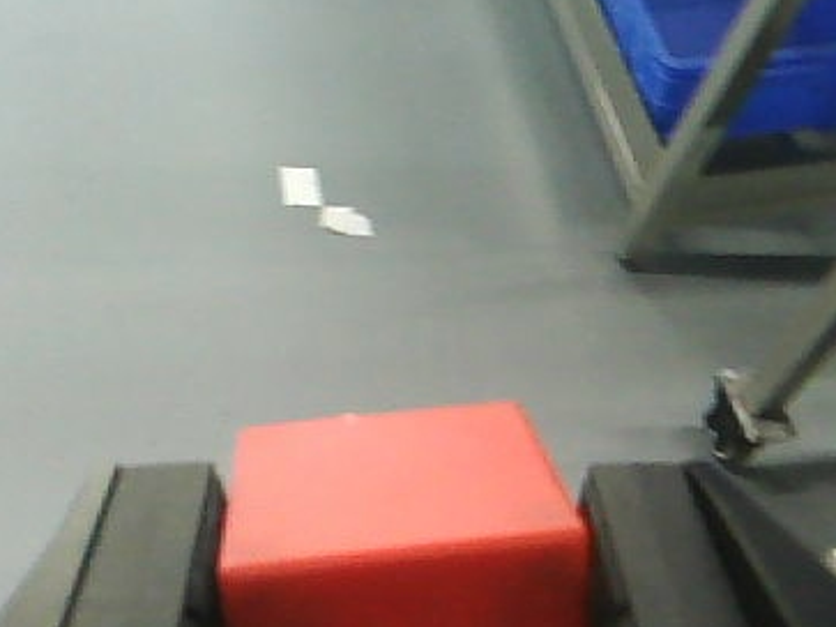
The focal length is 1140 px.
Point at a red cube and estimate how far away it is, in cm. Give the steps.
Position in the image: (404, 565)
Edge pixels: (228, 623), (584, 612)
Size in pixels = sqrt((584 - 228)**2 + (623 - 612)**2) = 356 px
Real size ~ 3.2 cm
Depth = focal length * real size / size in pixels = 1140 * 3.2 / 356 = 10.2 cm
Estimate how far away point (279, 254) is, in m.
1.422
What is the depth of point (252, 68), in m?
1.623
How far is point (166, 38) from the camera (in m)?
1.617
